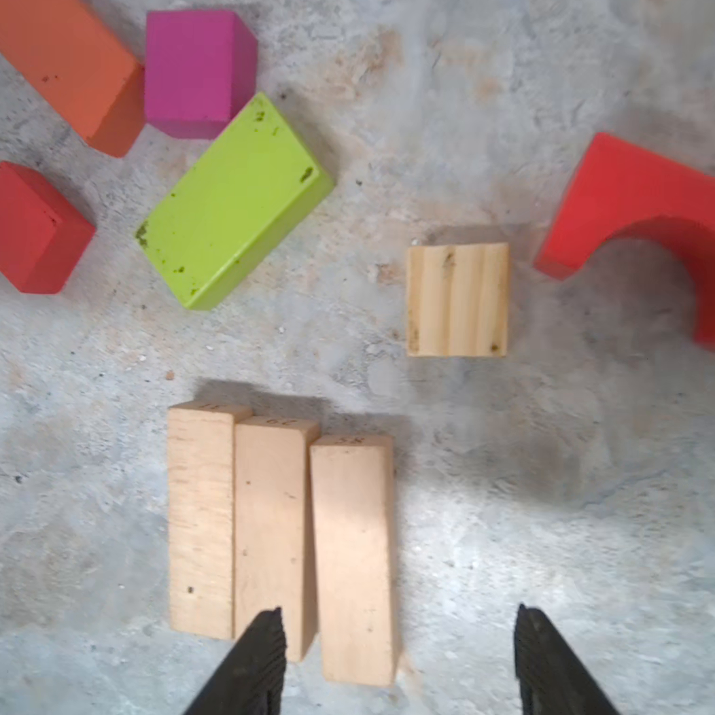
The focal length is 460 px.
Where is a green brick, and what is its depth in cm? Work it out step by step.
Pixel: (255, 183)
Edge pixels: (161, 274), (298, 137)
Span in pixels = sqrt((298 - 161)^2 + (274 - 137)^2) = 194 px
Real span ≈ 6.0 cm
Distance = focal length * real span / span in pixels = 460 * 6.0 / 194 = 14.2 cm
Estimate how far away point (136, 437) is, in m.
0.173
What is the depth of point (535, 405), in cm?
14.5
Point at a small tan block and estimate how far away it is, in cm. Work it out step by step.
Pixel: (455, 274)
Edge pixels: (407, 300), (508, 300)
Span in pixels = 508 - 407 = 101 px
Real span ≈ 2.9 cm
Distance = focal length * real span / span in pixels = 460 * 2.9 / 101 = 13.2 cm
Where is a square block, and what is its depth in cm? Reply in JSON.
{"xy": [29, 232], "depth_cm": 15.5}
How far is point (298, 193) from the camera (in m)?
0.137
